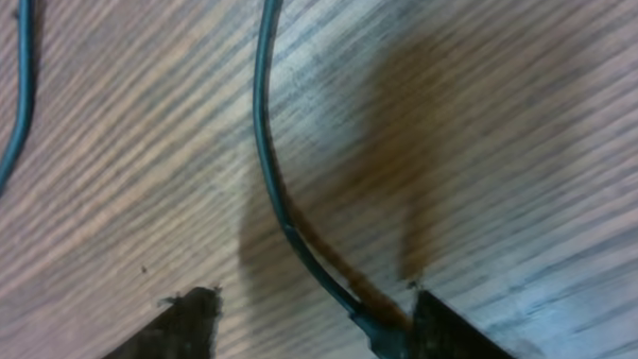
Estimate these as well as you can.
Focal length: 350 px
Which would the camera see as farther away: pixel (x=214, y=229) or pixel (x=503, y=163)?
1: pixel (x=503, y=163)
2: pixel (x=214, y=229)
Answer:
2: pixel (x=214, y=229)
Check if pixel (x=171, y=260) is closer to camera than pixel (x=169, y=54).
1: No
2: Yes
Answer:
1: No
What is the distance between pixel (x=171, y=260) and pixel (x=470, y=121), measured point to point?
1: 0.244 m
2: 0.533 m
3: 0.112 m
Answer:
3: 0.112 m
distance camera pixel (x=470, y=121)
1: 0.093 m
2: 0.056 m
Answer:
1: 0.093 m
